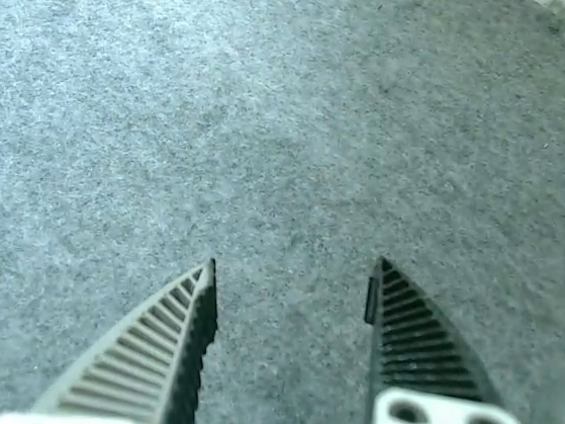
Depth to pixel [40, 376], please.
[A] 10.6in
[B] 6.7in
[B] 6.7in
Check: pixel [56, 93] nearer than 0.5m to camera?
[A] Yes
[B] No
[A] Yes
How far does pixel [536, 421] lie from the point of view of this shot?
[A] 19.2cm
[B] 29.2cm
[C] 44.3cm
[A] 19.2cm
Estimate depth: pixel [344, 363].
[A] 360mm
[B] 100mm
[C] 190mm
[C] 190mm
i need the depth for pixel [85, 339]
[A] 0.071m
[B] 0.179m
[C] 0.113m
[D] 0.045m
[B] 0.179m
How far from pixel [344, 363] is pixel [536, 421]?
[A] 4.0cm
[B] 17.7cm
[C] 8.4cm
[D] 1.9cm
[C] 8.4cm
